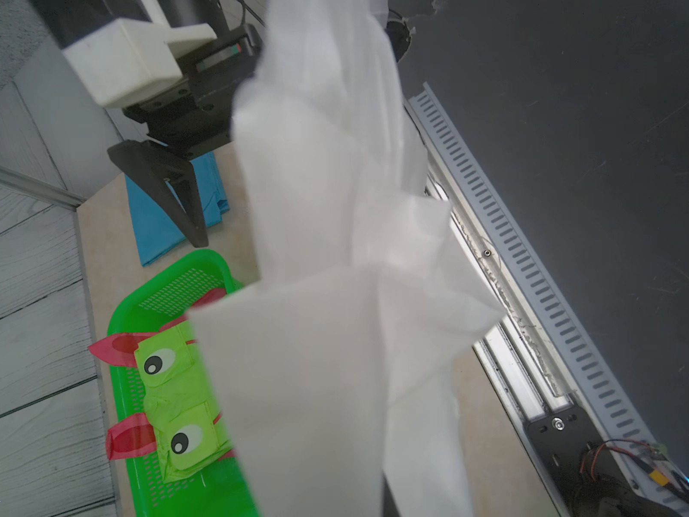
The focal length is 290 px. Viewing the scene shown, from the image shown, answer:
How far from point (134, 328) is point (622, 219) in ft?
2.468

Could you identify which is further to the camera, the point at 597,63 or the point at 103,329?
the point at 103,329

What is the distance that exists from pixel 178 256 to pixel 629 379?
74.2 centimetres

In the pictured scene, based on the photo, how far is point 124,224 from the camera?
2.204 feet

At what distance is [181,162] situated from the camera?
0.792ft

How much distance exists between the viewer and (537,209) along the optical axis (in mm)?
415

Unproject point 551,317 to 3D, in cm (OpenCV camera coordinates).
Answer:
(26.9, 7.2, 38.2)

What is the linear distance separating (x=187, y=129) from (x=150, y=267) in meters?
0.505

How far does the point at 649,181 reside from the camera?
383 millimetres

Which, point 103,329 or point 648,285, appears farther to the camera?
point 103,329

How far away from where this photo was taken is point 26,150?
0.616m

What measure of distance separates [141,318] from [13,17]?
50.1 centimetres

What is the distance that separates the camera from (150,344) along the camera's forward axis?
478mm

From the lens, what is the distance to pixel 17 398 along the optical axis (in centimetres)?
48.7

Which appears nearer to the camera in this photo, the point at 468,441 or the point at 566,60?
the point at 468,441

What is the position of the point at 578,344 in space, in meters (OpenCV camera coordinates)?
(0.294, 0.101, 0.367)

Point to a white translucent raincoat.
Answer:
[316, 269]

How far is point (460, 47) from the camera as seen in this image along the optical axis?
19.71 inches
